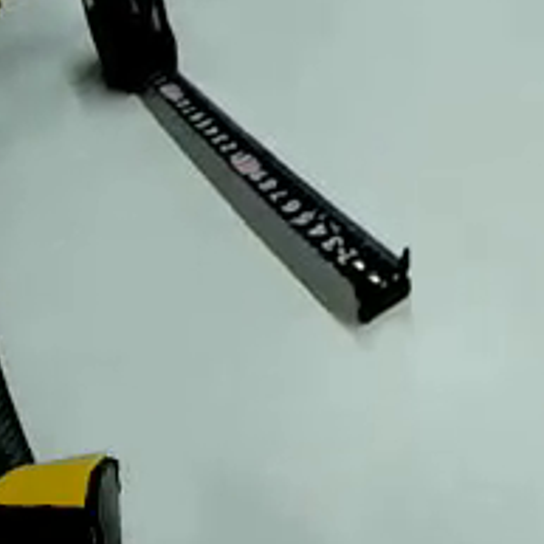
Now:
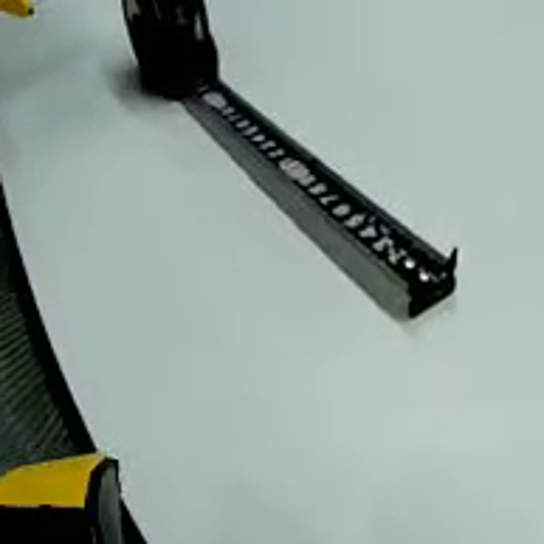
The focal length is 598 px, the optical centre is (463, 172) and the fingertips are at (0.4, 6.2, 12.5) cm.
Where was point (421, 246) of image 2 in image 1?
[372, 245]
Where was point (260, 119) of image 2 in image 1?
[214, 111]
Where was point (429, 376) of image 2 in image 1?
[381, 387]
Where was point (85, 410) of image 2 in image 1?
[24, 427]
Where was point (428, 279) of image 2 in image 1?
[379, 282]
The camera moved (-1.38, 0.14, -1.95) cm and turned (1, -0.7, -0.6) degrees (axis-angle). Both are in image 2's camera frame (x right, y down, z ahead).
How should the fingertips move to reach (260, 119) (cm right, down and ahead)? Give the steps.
Same point in image 1: (214, 111)
Lens distortion: too large to triangulate
Estimated depth: about 31.7 cm
Right of the camera: about -11.2 cm
Down from the camera: about -2.9 cm
Offset = (right, down, depth) - fingertips = (-11.2, -2.9, 31.7) - (0.4, 6.2, 12.5) = (-11.6, -9.1, 19.2) cm
Between the fingers? no
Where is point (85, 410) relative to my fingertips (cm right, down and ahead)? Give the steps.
Same point in image 1: (24, 427)
Lens distortion: too large to triangulate
Estimated depth: about 17.5 cm
Right of the camera: about -13.9 cm
Down from the camera: about 8.7 cm
Offset = (right, down, depth) - fingertips = (-13.9, 8.7, 17.5) - (0.4, 6.2, 12.5) = (-14.3, 2.5, 5.0) cm
Between the fingers? no
